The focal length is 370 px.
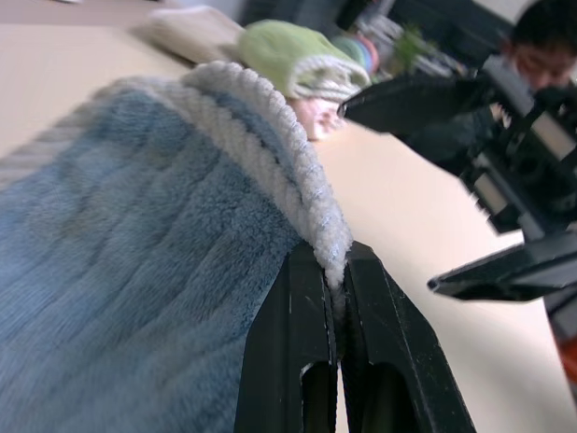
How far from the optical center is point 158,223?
110 mm

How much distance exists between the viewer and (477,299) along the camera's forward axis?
0.363ft

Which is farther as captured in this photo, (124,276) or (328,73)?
(328,73)

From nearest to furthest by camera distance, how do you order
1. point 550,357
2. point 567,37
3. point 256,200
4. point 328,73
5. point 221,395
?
1. point 221,395
2. point 256,200
3. point 550,357
4. point 328,73
5. point 567,37

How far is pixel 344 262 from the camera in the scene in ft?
0.253

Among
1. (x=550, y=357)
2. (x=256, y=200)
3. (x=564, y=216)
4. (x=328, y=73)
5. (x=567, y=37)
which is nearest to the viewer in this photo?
(x=256, y=200)

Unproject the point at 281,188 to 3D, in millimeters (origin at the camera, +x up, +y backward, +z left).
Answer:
(7, -90, 2)

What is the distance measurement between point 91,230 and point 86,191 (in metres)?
0.014

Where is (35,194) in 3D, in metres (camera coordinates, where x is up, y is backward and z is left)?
(0.007, -0.118, 0.082)

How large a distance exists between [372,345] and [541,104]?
13.5 centimetres

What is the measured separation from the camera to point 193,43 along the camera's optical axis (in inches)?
17.02

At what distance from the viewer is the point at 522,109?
0.148m

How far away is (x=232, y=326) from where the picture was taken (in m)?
0.090

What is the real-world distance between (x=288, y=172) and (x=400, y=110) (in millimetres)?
88

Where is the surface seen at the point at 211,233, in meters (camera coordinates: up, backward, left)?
(-0.005, -0.104, 0.022)

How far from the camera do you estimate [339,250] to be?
0.077 metres

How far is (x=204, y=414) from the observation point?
7.3 centimetres

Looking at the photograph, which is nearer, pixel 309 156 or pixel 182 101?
pixel 309 156

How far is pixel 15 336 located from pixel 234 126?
0.088 m

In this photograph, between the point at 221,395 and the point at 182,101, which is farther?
the point at 182,101

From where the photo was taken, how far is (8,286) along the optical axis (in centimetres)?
11.2

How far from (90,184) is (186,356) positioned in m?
0.068
